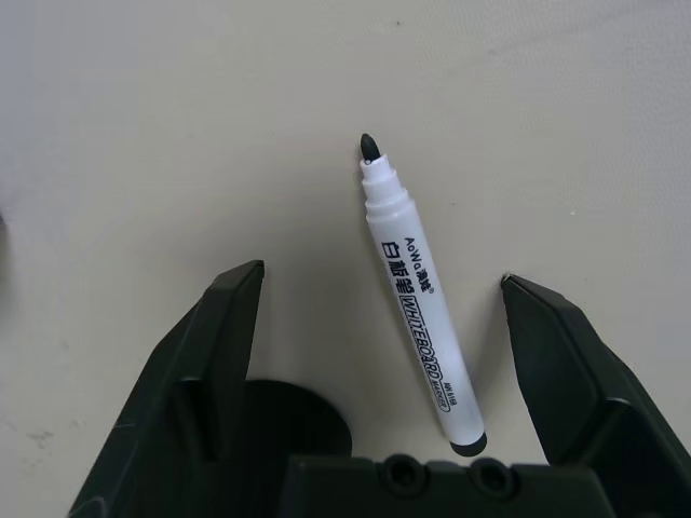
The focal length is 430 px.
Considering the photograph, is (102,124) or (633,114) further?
(102,124)

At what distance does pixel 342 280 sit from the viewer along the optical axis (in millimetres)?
144

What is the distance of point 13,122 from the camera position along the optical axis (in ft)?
0.44

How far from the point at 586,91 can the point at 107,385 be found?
0.722 ft

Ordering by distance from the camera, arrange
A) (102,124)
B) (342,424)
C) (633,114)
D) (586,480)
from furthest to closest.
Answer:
(342,424)
(102,124)
(633,114)
(586,480)

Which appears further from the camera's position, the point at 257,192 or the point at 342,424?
the point at 342,424

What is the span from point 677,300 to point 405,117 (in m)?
0.10

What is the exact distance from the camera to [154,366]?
83 mm

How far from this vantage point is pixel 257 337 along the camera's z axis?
0.17 metres

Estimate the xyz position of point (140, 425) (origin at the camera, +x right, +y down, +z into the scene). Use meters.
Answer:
(-0.034, 0.027, 0.069)

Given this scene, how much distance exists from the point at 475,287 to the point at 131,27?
0.12m

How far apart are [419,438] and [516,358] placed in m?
0.08

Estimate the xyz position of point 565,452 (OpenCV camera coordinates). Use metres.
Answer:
(0.046, 0.040, 0.088)

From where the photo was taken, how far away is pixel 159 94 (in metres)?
0.12

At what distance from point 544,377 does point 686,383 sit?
3.18 inches

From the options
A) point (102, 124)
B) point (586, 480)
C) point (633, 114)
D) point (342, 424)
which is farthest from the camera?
point (342, 424)

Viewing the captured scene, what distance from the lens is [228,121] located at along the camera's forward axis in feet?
0.40

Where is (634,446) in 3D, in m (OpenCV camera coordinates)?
(0.052, 0.033, 0.075)

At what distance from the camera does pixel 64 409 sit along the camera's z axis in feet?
0.71

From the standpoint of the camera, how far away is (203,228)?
142 millimetres

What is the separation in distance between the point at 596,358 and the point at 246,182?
0.338 feet

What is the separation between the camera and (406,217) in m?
0.12

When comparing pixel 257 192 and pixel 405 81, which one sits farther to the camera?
pixel 257 192
